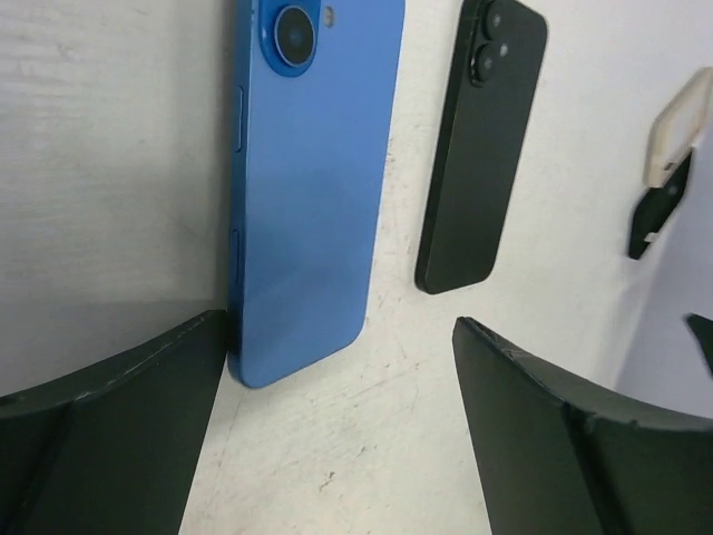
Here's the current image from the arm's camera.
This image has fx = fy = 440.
How far does the camera sit from the blue phone at (312, 178)?
1. 24 cm
2. 14 cm
-> 2
What depth would a depth sensor at the camera report for the black phone at (481, 145)?
1. 39 cm
2. 22 cm
-> 2
Say the depth of the spot at pixel (664, 21).
1. 19 cm
2. 36 cm
-> 2
